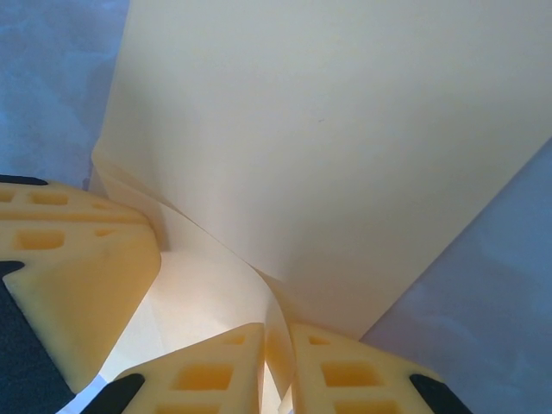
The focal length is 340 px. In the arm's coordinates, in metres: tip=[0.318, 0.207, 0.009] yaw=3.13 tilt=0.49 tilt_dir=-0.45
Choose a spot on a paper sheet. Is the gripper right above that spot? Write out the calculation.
Paper sheet: at (330, 137)
Spot straight below the gripper: (278, 338)
Gap right in the picture ~ 0.014 m
Gap up in the picture ~ 0.054 m
Picture right, in the arm's axes = (cos(yaw), sin(yaw)) = (cos(3.13), sin(3.13)) = (-1.000, 0.012)
Picture up, in the arm's axes = (-sin(yaw), cos(yaw)) = (-0.012, -1.000)
Move = gap right * picture right + gap up * picture up = 0.014 * (-1.000, 0.012) + 0.054 * (-0.012, -1.000) = (-0.015, -0.054) m
Target = tip + move = (0.318, 0.207) + (-0.015, -0.054) = (0.303, 0.153) m
Length of the move = sqrt((-0.015)**2 + (-0.054)**2) = 0.056 m
Lined up (within 0.02 m)? 0.056 >= 0.02, so no
